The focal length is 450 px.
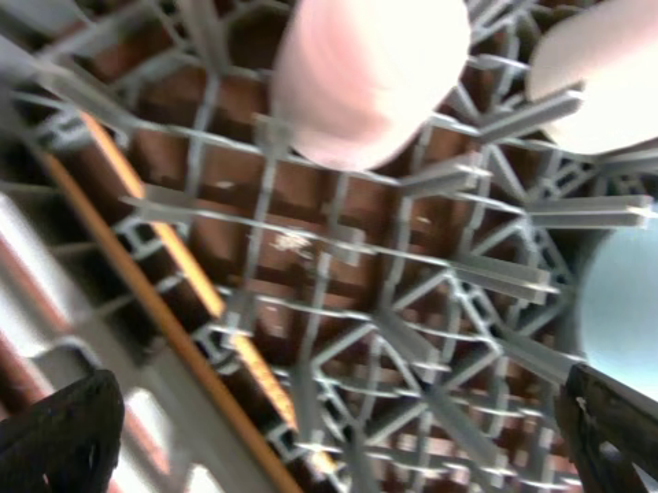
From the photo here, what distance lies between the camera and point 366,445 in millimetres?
246

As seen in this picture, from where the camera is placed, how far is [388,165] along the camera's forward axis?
0.25 m

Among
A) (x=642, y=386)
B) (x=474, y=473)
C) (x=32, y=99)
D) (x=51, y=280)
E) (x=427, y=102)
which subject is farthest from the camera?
(x=474, y=473)

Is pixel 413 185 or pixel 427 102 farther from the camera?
pixel 413 185

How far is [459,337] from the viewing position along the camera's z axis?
0.24 m

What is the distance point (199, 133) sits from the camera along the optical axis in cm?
22.0

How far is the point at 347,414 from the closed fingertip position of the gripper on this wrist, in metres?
0.16

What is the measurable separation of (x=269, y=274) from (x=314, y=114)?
4.40 inches

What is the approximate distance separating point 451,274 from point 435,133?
80 mm

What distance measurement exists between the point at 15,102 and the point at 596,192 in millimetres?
314

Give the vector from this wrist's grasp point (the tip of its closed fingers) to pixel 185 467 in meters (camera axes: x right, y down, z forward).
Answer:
(-0.058, 0.054, 0.083)

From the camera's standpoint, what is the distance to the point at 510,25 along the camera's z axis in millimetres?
241

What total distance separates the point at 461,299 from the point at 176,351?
15.4 centimetres

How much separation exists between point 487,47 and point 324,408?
22.1cm

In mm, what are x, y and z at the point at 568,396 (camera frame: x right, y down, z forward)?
(48, 30, 88)

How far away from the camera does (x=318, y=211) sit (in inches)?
9.89

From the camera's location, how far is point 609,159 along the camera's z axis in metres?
0.25

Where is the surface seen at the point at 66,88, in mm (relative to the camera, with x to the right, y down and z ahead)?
(-93, -56, 157)

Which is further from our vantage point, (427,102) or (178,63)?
(178,63)

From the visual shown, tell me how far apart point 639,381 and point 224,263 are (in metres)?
0.21

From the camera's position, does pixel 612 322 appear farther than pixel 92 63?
No

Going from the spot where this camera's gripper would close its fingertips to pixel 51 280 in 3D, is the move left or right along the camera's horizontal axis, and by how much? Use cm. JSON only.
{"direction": "left", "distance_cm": 11.1}

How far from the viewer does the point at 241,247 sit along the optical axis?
0.814ft

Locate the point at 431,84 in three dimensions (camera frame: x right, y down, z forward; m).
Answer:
(0.033, -0.053, 0.144)

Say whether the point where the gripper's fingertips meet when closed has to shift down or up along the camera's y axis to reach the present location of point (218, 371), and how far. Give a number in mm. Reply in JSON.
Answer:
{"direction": "down", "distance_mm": 31}

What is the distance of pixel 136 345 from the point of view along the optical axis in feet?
0.70

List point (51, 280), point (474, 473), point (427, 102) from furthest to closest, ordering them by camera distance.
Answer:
point (474, 473) → point (51, 280) → point (427, 102)
